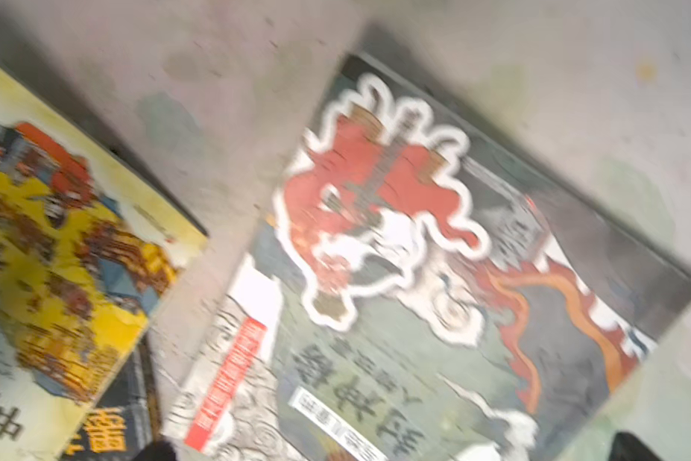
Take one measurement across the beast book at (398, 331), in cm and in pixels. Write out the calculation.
Actual size ~ 17.1 cm
Opposite edges: (261, 224), (556, 455)
Size in pixels = sqrt((556 - 261)**2 + (455 - 224)**2) = 375 px
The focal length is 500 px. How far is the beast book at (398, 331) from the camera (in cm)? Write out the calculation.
Depth = focal length * actual size / size in pixels = 500 * 17.1 / 375 = 22.8 cm
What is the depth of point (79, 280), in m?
0.302
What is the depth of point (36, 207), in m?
0.299
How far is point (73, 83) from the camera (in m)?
0.321
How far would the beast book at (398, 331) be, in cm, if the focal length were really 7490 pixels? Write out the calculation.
Depth = focal length * actual size / size in pixels = 7490 * 17.1 / 375 = 341.5 cm
